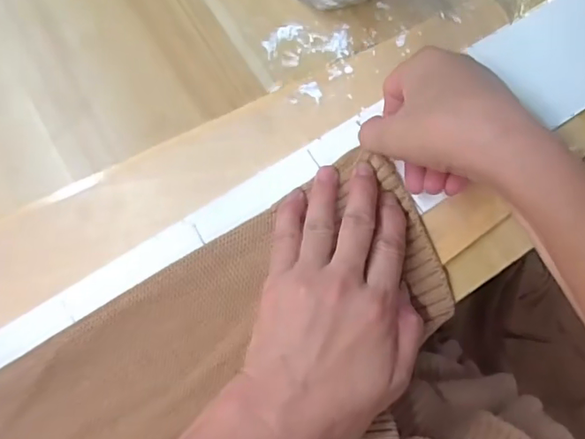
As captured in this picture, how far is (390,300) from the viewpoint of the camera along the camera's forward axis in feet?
0.968

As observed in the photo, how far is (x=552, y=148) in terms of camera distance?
0.751 ft

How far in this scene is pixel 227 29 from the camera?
1.304 ft

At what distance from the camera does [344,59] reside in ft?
1.220

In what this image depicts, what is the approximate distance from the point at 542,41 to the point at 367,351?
236 mm

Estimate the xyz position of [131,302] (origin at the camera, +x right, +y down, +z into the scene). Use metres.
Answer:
(-0.091, 0.047, 0.337)

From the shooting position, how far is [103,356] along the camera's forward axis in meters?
0.335

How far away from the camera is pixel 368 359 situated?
286 mm

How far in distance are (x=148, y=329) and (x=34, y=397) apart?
0.238 ft

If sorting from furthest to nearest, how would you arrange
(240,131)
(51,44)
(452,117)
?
(51,44) > (240,131) > (452,117)

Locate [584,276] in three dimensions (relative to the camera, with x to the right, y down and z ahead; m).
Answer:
(0.126, 0.025, 0.225)

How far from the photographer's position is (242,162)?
14.73 inches

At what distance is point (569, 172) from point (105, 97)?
312 millimetres

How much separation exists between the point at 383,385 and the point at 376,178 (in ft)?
0.402

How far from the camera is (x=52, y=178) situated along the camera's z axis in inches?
15.46

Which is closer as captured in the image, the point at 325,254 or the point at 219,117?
the point at 325,254

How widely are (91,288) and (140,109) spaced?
12.5 cm

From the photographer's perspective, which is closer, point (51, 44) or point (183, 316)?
point (183, 316)

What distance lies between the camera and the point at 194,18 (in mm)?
406

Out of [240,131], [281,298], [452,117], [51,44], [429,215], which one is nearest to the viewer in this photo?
[452,117]

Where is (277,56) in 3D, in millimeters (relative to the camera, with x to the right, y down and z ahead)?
(-10, -115, 385)

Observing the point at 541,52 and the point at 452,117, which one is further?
the point at 541,52

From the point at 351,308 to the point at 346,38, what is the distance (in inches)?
7.72
